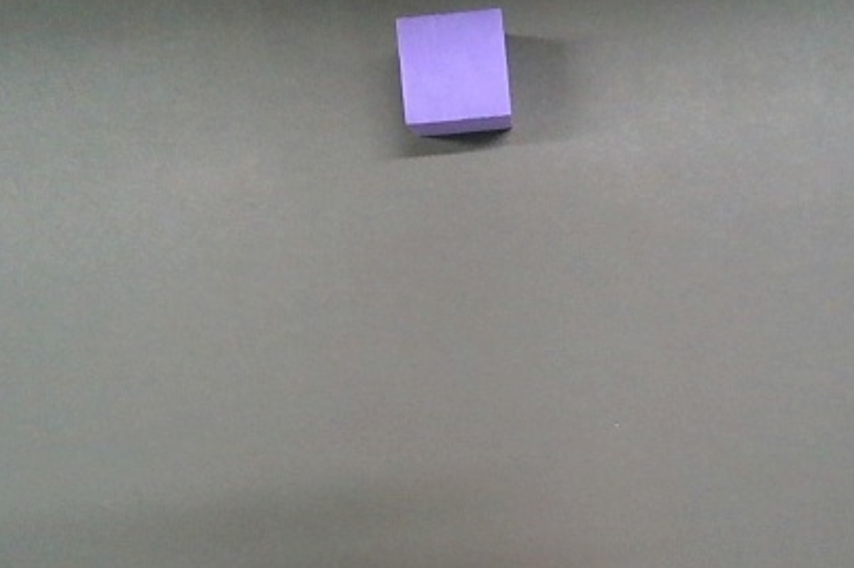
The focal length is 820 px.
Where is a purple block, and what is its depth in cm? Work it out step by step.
Location: (452, 54)
Endpoints: (401, 78), (506, 68)
Size in pixels = √((506 - 401)² + (78 - 68)²) = 105 px
Actual size ≈ 6.1 cm
Depth = focal length × actual size / size in pixels = 820 × 6.1 / 105 = 47.6 cm
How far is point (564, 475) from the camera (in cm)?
56.3
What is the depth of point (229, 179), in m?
0.538
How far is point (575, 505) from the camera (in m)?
0.566
